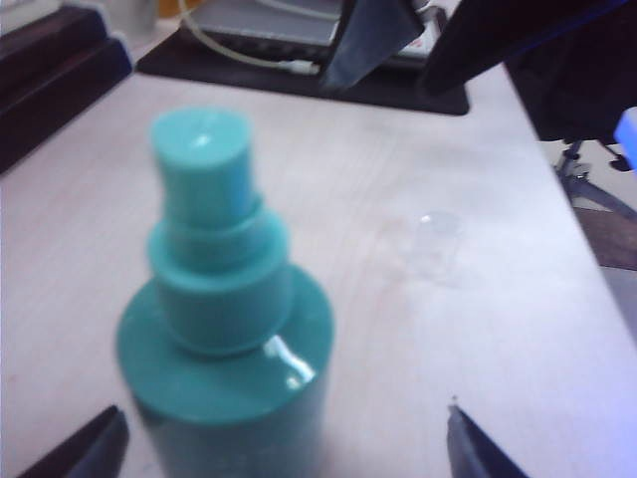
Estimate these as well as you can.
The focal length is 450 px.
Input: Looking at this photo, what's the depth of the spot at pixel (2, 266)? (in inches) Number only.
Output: 7.7
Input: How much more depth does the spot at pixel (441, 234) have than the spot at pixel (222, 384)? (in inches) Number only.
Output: 5.5
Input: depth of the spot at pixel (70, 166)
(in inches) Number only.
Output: 9.9
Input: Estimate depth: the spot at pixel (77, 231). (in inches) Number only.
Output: 8.4
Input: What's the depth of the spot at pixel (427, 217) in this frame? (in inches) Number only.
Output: 9.4
